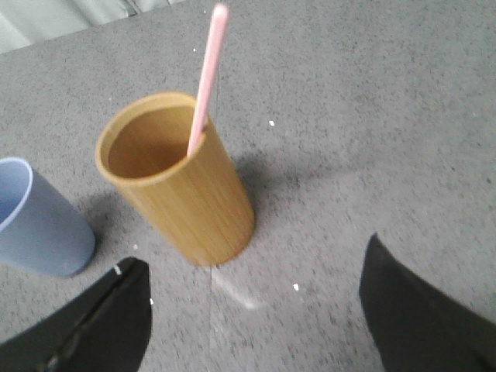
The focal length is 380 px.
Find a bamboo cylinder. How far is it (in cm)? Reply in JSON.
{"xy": [191, 197], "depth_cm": 25.8}
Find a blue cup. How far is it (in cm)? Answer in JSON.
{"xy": [47, 238], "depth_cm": 31.9}
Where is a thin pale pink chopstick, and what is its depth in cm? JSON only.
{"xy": [209, 58], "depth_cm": 19.9}
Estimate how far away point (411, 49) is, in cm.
42.4
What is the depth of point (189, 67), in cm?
51.9
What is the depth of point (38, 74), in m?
0.618
